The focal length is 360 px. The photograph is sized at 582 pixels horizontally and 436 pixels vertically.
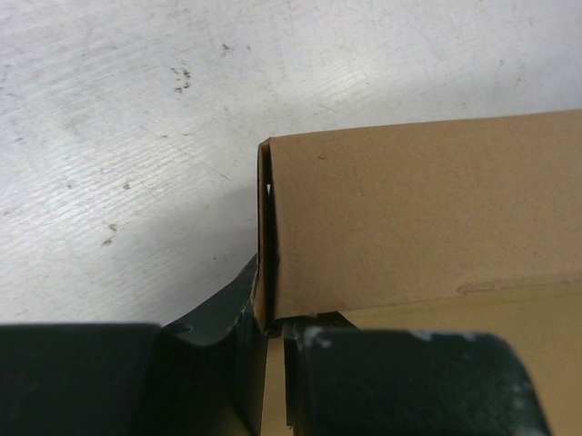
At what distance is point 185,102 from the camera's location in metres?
0.17

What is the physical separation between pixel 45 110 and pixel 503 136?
0.17m

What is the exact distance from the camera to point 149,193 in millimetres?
164

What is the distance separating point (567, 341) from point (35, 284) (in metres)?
0.25

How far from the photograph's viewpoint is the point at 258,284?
10.5 centimetres

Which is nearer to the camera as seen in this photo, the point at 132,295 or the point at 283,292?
the point at 283,292

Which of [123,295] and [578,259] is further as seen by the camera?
[123,295]

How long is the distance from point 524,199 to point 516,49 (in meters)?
0.20

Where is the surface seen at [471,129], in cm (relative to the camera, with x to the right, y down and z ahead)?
(5.1, -2.6, 9.9)

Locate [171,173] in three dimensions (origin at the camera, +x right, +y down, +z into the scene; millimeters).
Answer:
(-55, -23, 167)

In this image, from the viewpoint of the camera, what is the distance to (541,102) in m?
0.24

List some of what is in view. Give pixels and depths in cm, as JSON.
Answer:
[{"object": "folded-over back panel", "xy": [417, 210], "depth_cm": 9.0}]

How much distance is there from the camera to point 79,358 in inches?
1.23

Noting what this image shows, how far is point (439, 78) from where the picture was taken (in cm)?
21.3

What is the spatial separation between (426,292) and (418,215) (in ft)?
0.06

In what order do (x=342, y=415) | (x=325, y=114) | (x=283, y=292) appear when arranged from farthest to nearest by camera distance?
(x=325, y=114) > (x=283, y=292) > (x=342, y=415)

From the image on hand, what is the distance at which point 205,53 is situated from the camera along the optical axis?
17.0 centimetres

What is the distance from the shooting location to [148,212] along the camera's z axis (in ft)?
0.54
